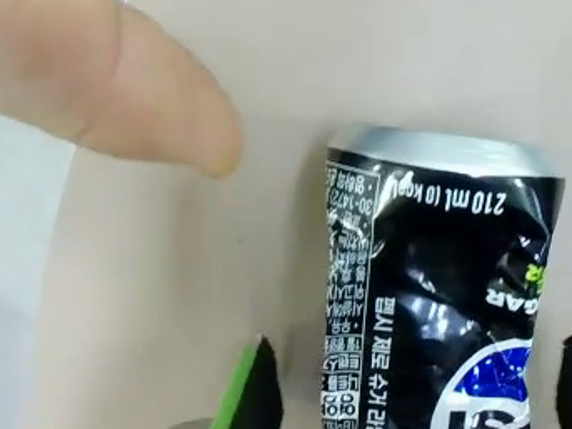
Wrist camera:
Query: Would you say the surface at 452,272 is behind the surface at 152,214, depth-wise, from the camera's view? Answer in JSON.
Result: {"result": false}
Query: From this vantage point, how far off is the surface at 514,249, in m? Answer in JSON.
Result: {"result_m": 0.104}
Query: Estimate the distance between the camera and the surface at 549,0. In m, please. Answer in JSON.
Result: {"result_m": 0.141}
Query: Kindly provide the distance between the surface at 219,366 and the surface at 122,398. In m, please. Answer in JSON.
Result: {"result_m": 0.031}
